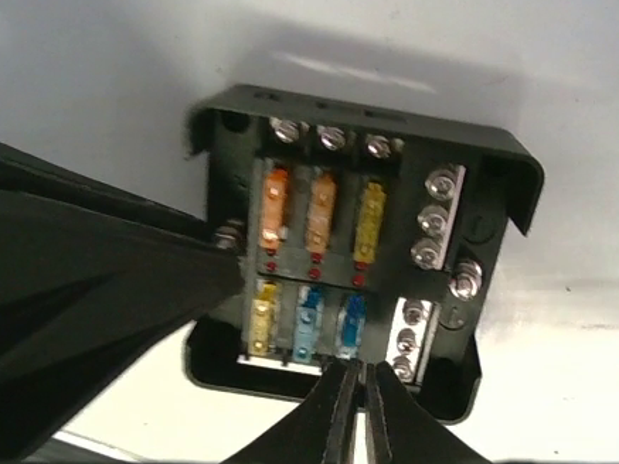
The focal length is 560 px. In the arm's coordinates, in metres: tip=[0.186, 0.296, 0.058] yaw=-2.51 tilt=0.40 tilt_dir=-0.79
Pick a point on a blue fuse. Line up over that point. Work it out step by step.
Blue fuse: pixel (308, 323)
Going straight down, the gripper lands at: (356, 335)
Gap right in the picture: about -0.014 m
Gap up in the picture: about 0.004 m
Picture right, in the arm's axes = (cos(yaw), sin(yaw)) = (cos(-2.51), sin(-2.51)) = (-0.807, -0.590)
Picture up, in the arm's axes = (-sin(yaw), cos(yaw)) = (0.590, -0.807)
Move = gap right * picture right + gap up * picture up = -0.014 * (-0.807, -0.590) + 0.004 * (0.590, -0.807) = (0.014, 0.005) m
Goal = tip + move = (0.186, 0.296) + (0.014, 0.005) = (0.200, 0.301) m
Distance to move = sqrt(0.014^2 + 0.005^2) = 0.015 m
Lined up before the move (within 0.02 m)? 0.015 < 0.02, so yes
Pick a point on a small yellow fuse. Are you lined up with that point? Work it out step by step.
Small yellow fuse: pixel (374, 198)
Going straight down, the gripper lands at: (356, 335)
Gap right in the picture: about 0.005 m
Gap up in the picture: about 0.042 m
Picture right, in the arm's axes = (cos(yaw), sin(yaw)) = (cos(-2.51), sin(-2.51)) = (-0.807, -0.590)
Picture up, in the arm's axes = (-sin(yaw), cos(yaw)) = (0.590, -0.807)
Move = gap right * picture right + gap up * picture up = 0.005 * (-0.807, -0.590) + 0.042 * (0.590, -0.807) = (0.021, -0.037) m
Goal = tip + move = (0.186, 0.296) + (0.021, -0.037) = (0.207, 0.259) m
Distance to move = sqrt(0.021^2 + (-0.037)^2) = 0.043 m
Lined up (within 0.02 m)? 0.043 >= 0.02, so no
